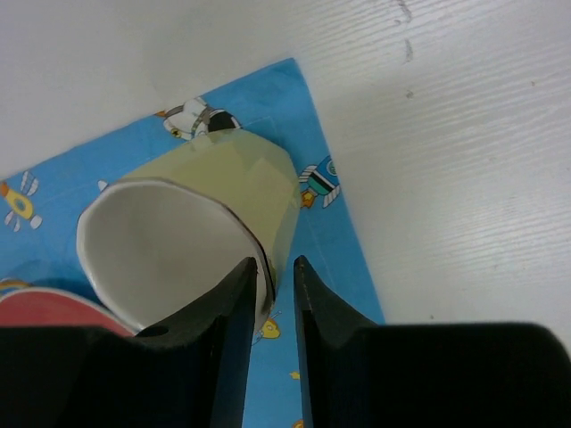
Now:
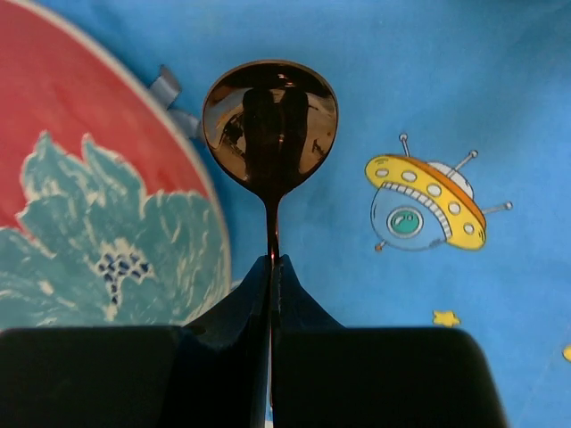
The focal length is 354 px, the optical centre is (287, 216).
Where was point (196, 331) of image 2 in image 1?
on the gripper
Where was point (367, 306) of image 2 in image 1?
[263, 378]
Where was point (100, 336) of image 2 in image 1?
on the gripper
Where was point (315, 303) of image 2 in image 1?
on the gripper
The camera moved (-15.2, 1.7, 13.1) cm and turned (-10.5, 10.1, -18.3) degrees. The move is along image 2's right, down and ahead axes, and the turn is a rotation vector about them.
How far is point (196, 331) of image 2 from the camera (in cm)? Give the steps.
Same point in image 1: it moves with the camera, so can't triangulate
Estimated depth ≈ 7.0 cm
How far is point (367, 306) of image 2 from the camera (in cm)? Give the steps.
Same point in image 1: (263, 378)
Lens distortion: small
Without the rotation = (263, 378) rotated by (10.5, -10.1, 18.3) degrees = (164, 286)
Shift in x = 164 − 367 = -203 px
Pixels from centre = 164 − 287 = -123 px
Depth = (focal length × move right − pixels from centre × move ahead) / shift = (354 × (-15.2) − (-123) × 13.1) / (-203) = (-5380.8 − (-1611.3)) / (-203) = -3769.5 / (-203) = 18.6 cm
